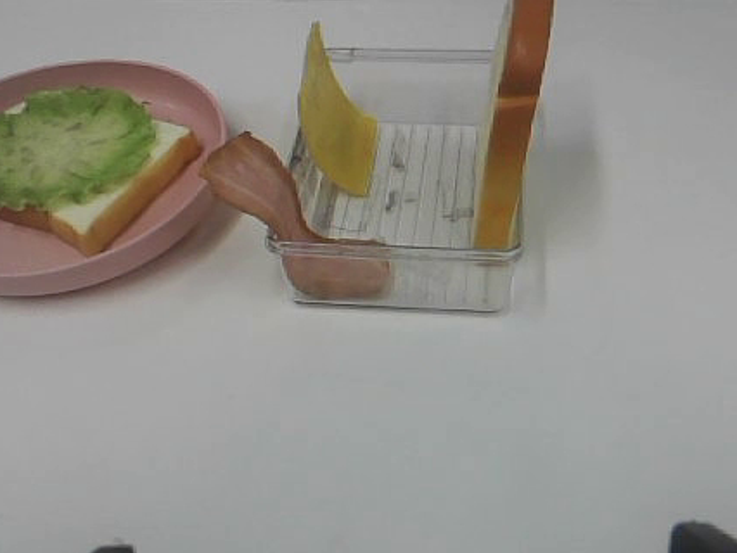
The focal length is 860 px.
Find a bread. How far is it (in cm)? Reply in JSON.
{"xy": [526, 21], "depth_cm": 40.1}
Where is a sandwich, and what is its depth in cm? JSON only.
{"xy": [70, 163], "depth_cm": 52.2}
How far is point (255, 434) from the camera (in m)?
0.42
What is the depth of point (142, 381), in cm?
44.8
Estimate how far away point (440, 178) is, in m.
0.55
